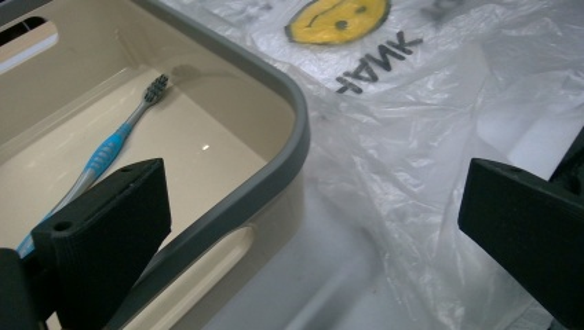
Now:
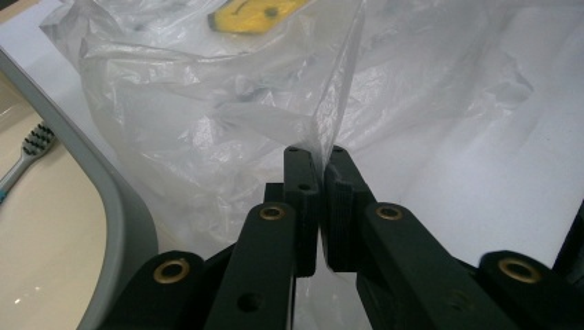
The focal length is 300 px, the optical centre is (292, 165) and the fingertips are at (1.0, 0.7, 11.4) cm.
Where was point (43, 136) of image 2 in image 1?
[158, 87]
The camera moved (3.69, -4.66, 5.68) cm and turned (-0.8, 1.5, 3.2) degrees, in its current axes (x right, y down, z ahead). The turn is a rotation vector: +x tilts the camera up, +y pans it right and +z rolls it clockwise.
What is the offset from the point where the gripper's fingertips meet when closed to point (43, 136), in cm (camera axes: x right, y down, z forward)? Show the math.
Match in image 1: (158, 87)
Lens distortion: small
Without the rotation = (158, 87) rotated by (0.8, -1.5, -3.2) degrees = (144, 89)
Parallax in x = 144 - 43 = 101 px
Pixels from centre = 144 - 292 = -148 px
Depth = (focal length · move right - pixels from centre · move ahead) / parallax = (300 · 3.69 - (-148) · 5.68) / 101 = (1107 - (-840.64)) / 101 = 1947.64 / 101 = 19.3 cm
Right of the camera ≈ -16.2 cm
Down from the camera ≈ -1.9 cm
Offset = (right, down, depth) - fingertips = (-16.2, -1.9, 19.3) - (1.0, 0.7, 11.4) = (-17.2, -2.6, 7.9) cm
Would closing now pinch that exact spot? no
